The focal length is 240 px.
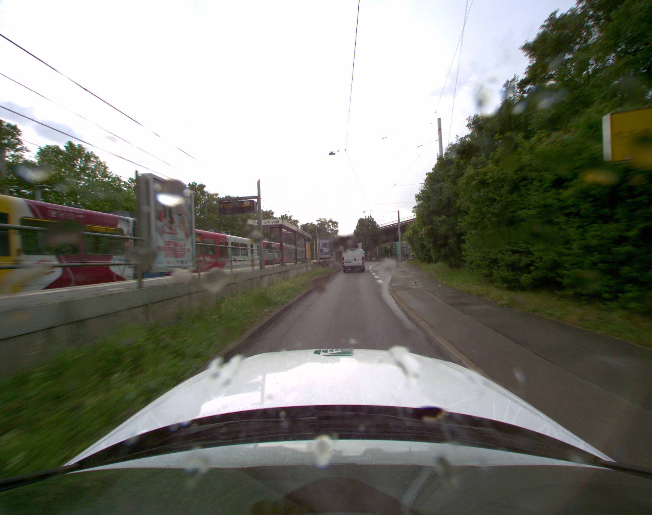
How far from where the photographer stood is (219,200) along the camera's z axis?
1115 centimetres

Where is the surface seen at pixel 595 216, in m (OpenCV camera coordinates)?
(5.29, -0.79, 4.70)

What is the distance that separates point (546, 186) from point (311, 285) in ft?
29.8

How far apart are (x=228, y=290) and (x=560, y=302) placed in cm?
821

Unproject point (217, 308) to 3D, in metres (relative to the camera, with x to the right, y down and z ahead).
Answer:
(-2.60, 1.20, 5.93)

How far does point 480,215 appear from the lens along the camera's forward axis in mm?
7646

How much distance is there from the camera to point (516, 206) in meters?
6.07

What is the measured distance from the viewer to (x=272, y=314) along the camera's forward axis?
19.5 ft

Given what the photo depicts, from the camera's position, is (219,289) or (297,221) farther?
(297,221)

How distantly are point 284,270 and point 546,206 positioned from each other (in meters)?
11.7

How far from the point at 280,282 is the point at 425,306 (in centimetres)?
638

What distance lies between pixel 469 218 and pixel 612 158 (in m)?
5.34

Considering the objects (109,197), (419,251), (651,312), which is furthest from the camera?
(109,197)

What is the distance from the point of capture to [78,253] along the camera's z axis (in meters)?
8.70

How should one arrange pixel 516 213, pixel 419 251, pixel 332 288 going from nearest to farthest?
pixel 516 213, pixel 332 288, pixel 419 251

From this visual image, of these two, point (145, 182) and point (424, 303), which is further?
point (424, 303)

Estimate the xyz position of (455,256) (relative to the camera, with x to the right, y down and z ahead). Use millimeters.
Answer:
(7557, -30, 14157)

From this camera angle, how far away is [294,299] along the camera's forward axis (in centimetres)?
800

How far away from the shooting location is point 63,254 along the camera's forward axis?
836 centimetres

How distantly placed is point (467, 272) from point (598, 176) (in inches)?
306

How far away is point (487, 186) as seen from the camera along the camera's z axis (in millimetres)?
6971

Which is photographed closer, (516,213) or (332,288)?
(516,213)

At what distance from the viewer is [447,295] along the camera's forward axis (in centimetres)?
786
